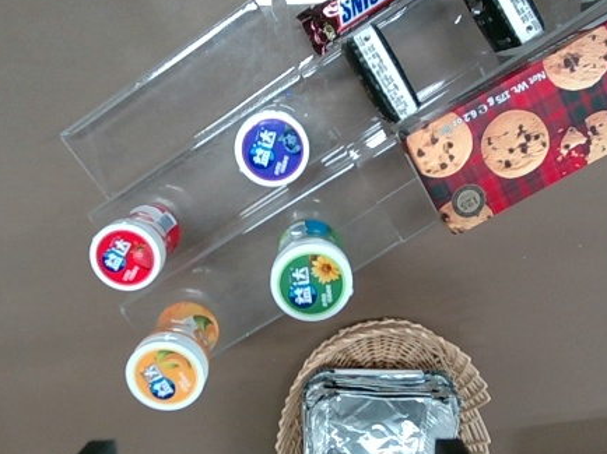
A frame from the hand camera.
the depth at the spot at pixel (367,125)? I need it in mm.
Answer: Roughly 569 mm.
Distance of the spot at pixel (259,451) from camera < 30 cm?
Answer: nope
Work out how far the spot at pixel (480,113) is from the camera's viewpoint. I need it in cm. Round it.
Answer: It's 38 cm away.
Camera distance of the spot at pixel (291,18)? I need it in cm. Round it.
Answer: Estimated at 54 cm.
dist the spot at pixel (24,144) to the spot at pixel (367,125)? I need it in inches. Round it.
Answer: 14 in
